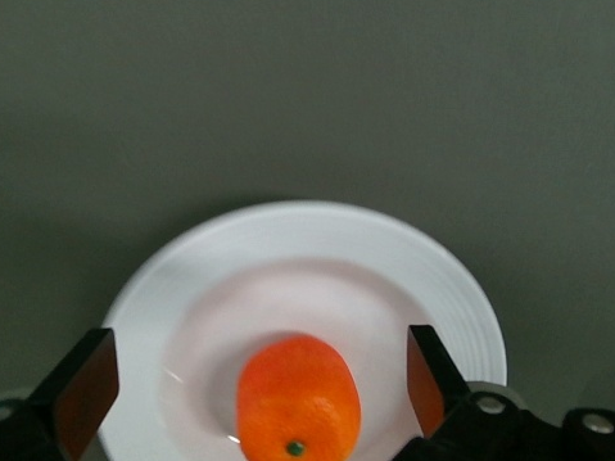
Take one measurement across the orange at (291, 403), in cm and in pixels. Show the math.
Real span ~ 6.4 cm
Endpoints: (236, 403), (360, 403)
Span in pixels = 360 - 236 = 124 px
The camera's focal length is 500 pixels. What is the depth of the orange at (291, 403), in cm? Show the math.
Distance = focal length * real span / span in pixels = 500 * 6.4 / 124 = 25.8 cm
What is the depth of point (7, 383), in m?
0.29
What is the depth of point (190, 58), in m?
0.26
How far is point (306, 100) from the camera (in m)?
0.26
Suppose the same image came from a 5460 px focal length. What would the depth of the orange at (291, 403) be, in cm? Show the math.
Distance = focal length * real span / span in pixels = 5460 * 6.4 / 124 = 281.8 cm
